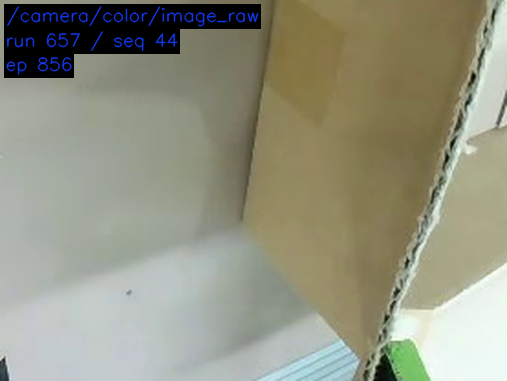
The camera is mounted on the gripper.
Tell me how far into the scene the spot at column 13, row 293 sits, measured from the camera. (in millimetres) 293
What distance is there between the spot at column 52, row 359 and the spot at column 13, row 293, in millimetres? 65
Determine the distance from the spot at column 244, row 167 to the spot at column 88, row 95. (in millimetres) 108
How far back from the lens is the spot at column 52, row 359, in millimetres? 341
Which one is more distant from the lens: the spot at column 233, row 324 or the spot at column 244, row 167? spot at column 233, row 324
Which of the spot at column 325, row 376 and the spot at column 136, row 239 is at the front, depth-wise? spot at column 136, row 239
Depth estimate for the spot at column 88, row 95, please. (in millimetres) 254
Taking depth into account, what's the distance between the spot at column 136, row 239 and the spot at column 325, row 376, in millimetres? 693
